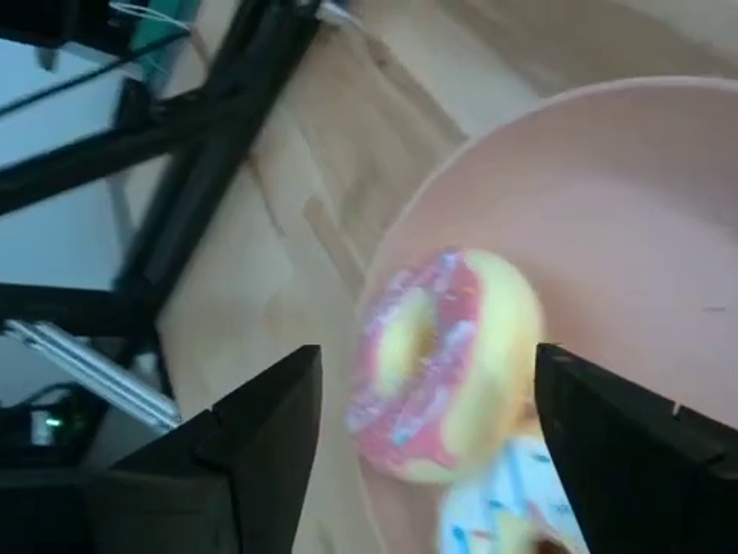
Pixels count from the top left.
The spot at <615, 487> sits 0.073 meters from the camera.
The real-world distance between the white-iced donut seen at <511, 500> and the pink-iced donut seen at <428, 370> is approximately 0.044 meters.
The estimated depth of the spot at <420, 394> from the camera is 0.149 meters.
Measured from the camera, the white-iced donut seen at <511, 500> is 0.143 meters away.
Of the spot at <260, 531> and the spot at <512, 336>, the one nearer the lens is the spot at <260, 531>.
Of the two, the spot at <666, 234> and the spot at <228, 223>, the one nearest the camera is the spot at <666, 234>.
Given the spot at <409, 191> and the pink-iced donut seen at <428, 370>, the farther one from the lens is the spot at <409, 191>.
